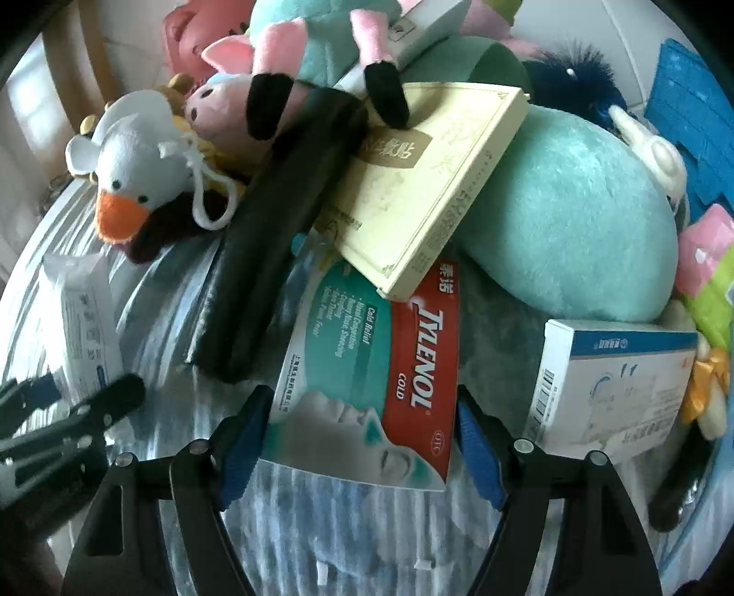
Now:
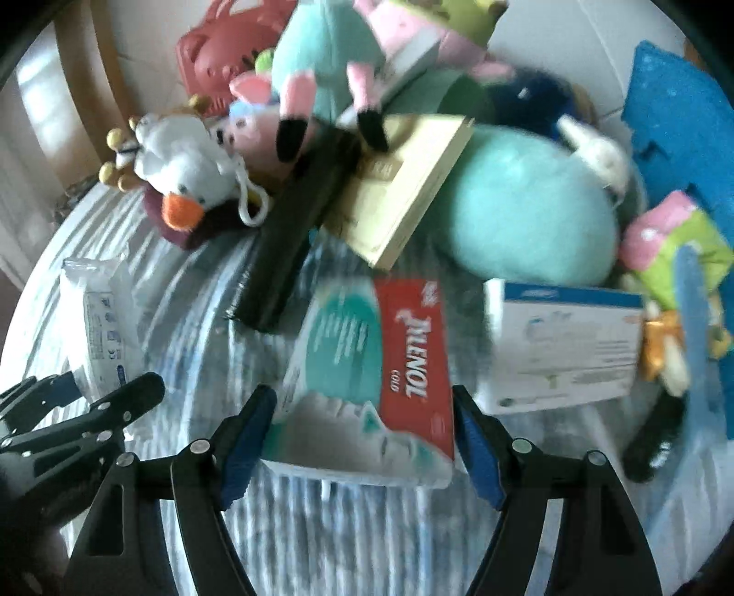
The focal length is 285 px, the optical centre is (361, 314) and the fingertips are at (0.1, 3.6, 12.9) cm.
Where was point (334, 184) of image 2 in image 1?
[329, 169]
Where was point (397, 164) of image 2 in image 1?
[421, 143]
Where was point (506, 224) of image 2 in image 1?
[569, 238]
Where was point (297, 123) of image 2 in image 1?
[278, 85]
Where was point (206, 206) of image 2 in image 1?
[150, 206]
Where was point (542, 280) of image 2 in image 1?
[604, 313]
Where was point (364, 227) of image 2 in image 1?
[371, 231]
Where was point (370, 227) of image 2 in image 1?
[381, 232]
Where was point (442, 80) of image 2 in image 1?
[472, 47]
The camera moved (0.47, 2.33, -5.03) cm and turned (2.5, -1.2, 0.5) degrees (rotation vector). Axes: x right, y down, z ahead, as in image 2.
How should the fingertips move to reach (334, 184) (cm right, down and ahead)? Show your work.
Same point in image 1: (329, 169)
Lens distortion: too large to triangulate
Estimated depth ≈ 17.2 cm
Right of the camera ≈ -1.8 cm
Down from the camera ≈ -8.4 cm
Offset = (right, down, depth) − fingertips = (-1.8, -8.4, 17.2) − (0.1, 3.6, 12.9) = (-1.9, -12.0, 4.3) cm
Between the fingers? no
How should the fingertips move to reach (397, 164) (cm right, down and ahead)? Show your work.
Same point in image 1: (421, 143)
Lens distortion: too large to triangulate
Estimated depth ≈ 15.3 cm
Right of the camera ≈ 2.1 cm
Down from the camera ≈ -9.0 cm
Offset = (right, down, depth) − fingertips = (2.1, -9.0, 15.3) − (0.1, 3.6, 12.9) = (2.0, -12.6, 2.4) cm
Between the fingers? no
